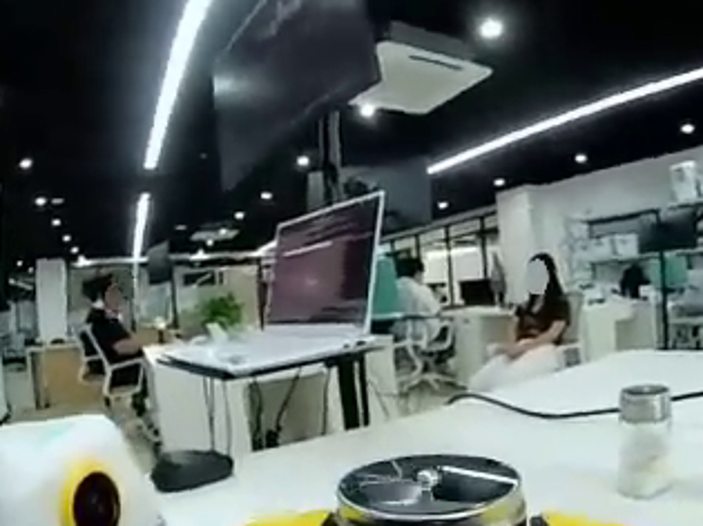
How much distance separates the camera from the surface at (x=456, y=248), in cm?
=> 594.9 cm
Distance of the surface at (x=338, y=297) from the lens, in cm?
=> 79.2 cm
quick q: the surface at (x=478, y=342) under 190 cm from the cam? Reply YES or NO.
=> NO
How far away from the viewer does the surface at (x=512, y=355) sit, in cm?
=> 251.8 cm
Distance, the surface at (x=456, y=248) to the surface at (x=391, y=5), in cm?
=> 367.1 cm
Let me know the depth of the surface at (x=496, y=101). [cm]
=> 418.5 cm
